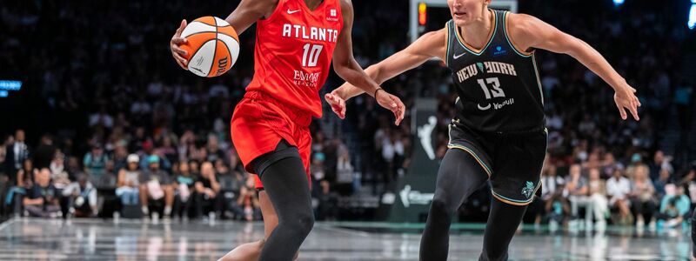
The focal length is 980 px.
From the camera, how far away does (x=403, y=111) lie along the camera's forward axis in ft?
18.5

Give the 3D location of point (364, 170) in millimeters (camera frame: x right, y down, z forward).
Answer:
(357, 877, 21750)

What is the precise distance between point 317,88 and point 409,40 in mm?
11254

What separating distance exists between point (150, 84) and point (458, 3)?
1819 cm

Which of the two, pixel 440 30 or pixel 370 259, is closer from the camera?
pixel 440 30

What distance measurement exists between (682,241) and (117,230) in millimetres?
8258

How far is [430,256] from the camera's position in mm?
5430

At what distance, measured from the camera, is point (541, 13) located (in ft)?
91.6

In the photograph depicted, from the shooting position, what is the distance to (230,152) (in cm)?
1947

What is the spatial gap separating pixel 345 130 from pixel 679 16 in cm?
1121

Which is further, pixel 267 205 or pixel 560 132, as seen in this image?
pixel 560 132

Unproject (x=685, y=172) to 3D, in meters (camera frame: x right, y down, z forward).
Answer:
(7.04, 0.88, 20.44)

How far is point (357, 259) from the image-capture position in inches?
396

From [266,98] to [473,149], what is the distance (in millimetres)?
1356

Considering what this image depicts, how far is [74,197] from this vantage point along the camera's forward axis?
18.2m

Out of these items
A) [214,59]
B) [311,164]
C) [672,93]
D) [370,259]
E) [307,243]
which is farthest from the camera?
[672,93]

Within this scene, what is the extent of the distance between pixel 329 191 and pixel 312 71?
566 inches

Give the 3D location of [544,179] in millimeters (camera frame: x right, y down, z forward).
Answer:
(3824, 958, 19141)

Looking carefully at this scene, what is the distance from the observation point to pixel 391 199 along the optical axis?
1912cm

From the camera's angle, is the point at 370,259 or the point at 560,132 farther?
the point at 560,132

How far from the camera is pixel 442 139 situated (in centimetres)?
2062

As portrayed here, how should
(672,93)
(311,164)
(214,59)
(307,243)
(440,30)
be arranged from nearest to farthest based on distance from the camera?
(214,59)
(440,30)
(307,243)
(311,164)
(672,93)

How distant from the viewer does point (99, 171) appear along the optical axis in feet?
62.2
